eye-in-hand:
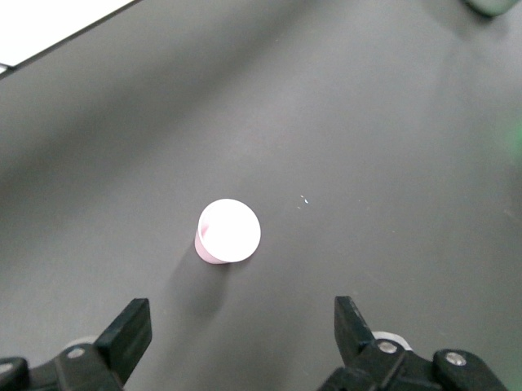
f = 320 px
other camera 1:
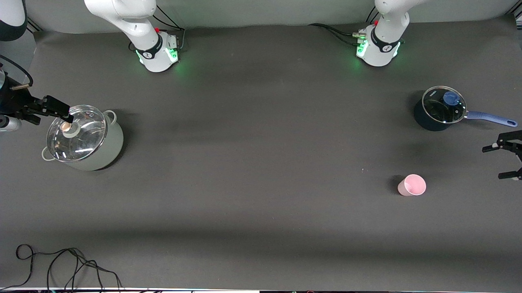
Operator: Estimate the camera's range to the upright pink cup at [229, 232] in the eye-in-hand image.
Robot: approx. 38.6 cm
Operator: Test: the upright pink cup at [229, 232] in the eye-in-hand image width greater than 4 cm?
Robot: yes
